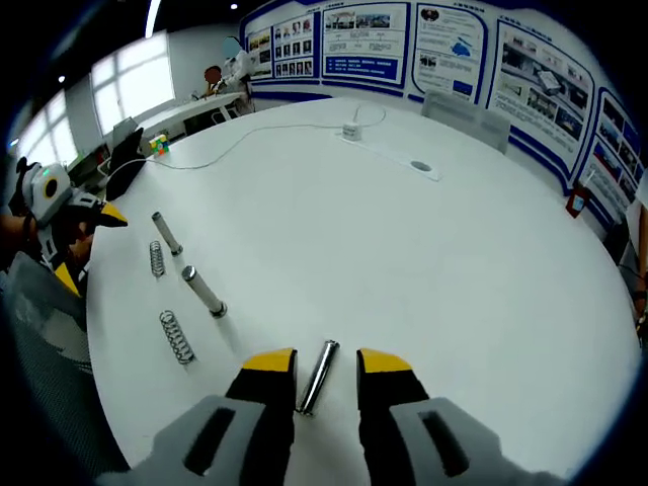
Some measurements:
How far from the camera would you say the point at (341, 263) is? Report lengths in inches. I'd estimate 8.0 inches.
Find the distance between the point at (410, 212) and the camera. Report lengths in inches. It's 10.3 inches away.
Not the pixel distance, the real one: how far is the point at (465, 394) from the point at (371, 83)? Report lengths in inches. Roughly 100.5 inches in a straight line.
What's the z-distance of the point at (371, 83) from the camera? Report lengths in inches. Roughly 69.4 inches.
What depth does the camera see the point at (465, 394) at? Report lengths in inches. Maybe 4.5 inches.
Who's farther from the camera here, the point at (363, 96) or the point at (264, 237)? The point at (363, 96), by depth.
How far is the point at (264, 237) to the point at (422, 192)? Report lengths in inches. Straight line: 9.3 inches.
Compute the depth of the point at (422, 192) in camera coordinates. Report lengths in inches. Roughly 11.6 inches.
